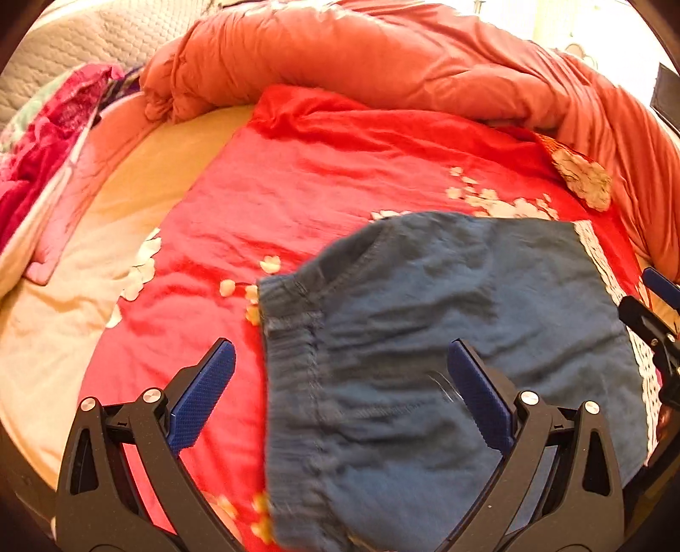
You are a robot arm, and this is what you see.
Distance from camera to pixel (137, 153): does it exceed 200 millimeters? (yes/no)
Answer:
Yes
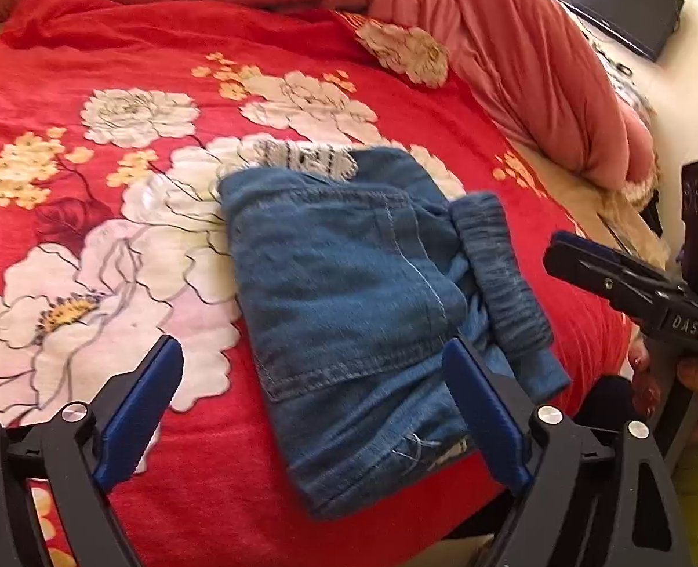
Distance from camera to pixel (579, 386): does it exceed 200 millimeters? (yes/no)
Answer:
Yes
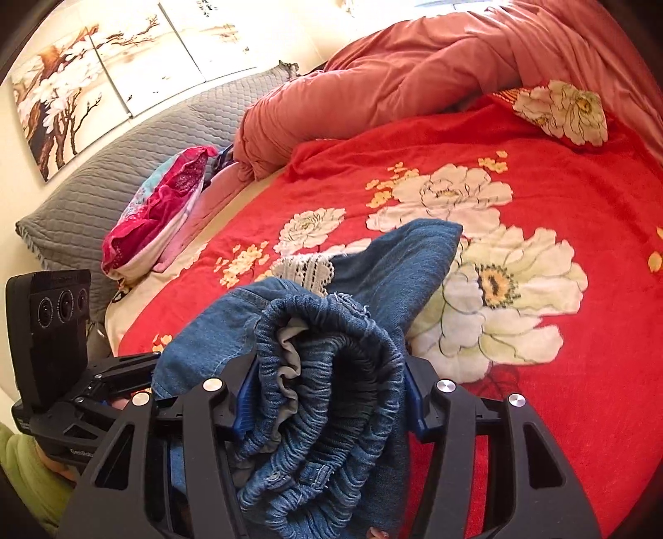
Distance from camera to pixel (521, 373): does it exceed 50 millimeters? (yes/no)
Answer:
Yes
